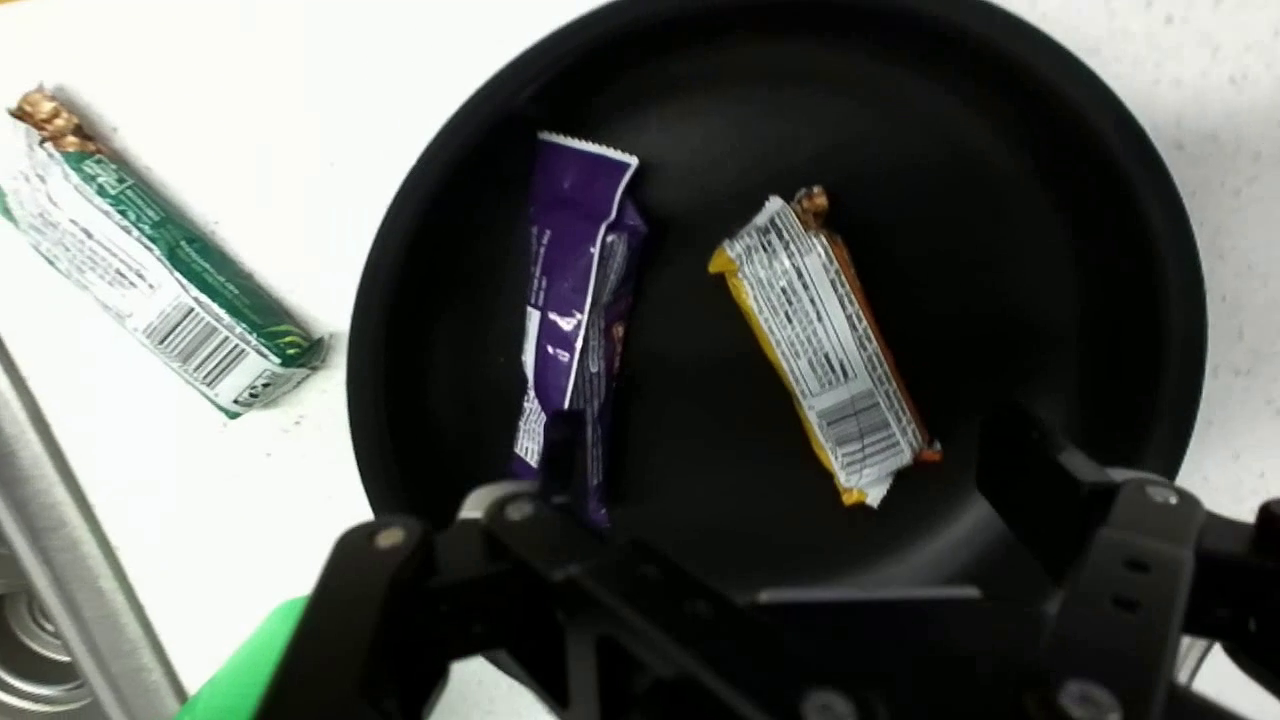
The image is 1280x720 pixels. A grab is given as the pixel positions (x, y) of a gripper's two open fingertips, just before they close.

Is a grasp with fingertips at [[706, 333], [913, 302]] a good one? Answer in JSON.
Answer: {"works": true}

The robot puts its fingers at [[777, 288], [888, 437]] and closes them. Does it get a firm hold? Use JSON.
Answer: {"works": false, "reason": "too_narrow"}

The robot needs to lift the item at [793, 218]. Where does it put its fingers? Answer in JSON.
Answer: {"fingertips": [[760, 388], [901, 315]]}

